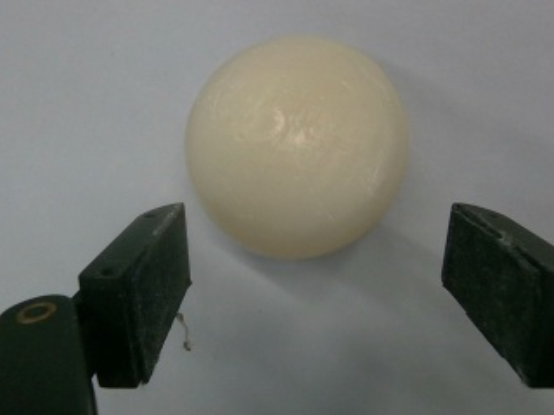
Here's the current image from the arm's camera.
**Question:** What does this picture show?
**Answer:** A smooth, cream-coloured ball rests on a plain pale surface, with the dark jaws of a gripper on either side of the lower part of the view.

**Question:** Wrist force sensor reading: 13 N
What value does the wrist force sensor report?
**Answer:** 13 N

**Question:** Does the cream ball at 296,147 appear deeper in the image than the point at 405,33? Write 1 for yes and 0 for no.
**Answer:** 0

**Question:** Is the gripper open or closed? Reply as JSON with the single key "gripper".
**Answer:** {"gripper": "open"}

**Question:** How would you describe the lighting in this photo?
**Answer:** Dim and soft, with faint shadows

